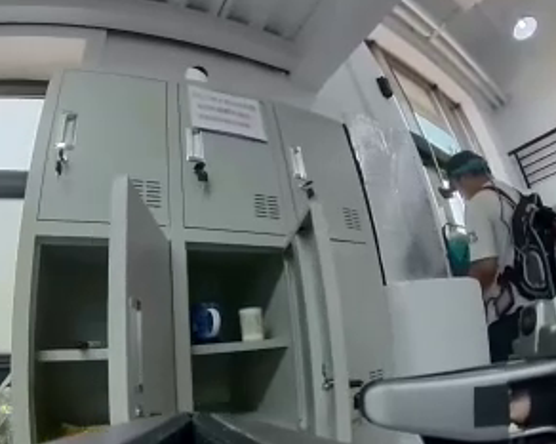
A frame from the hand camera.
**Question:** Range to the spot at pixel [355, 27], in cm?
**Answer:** Around 164.9 centimeters

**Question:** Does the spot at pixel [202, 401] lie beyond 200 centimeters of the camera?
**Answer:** No

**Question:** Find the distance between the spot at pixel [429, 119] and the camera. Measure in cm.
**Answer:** Around 435.0 centimeters

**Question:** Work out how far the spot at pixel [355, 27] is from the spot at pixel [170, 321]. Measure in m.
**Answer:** Around 1.908 meters

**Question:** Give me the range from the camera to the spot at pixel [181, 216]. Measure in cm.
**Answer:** Around 57.4 centimeters

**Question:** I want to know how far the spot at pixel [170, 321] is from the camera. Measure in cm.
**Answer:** Around 46.0 centimeters

